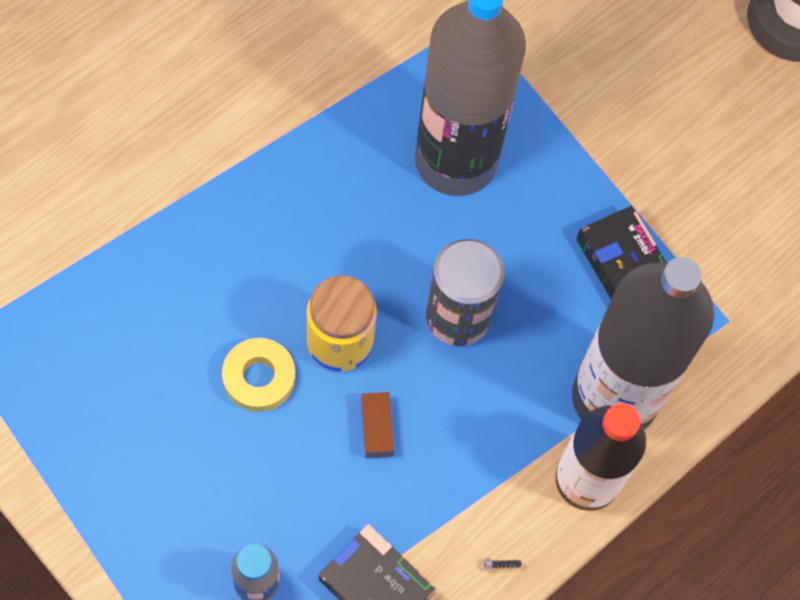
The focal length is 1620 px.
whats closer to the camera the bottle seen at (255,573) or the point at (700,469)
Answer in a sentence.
The bottle seen at (255,573) is closer to the camera.
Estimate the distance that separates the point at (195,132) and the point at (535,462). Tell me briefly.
Around 0.49 m.
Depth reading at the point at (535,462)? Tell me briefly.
1.57 m or so.
